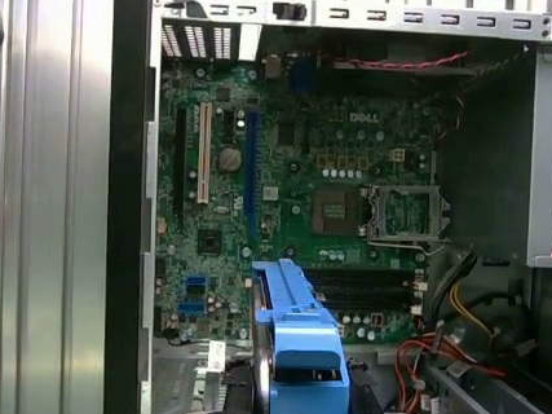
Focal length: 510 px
Which one is more in the foreground, the point at x=462, y=163 or the point at x=507, y=278?
=> The point at x=462, y=163
Does the gap between the lens and the ribbed table at pixel x=42, y=208 exceed 24 cm?
=> Yes
Estimate the camera's range to the point at x=475, y=102. No need to be exact.
=> Approximately 40 cm
ok so the point at x=188, y=60 and the point at x=551, y=91, which one is further away from the camera in this shot
=> The point at x=188, y=60
Range to the point at x=309, y=101? No need to be exact.
=> Approximately 45 cm
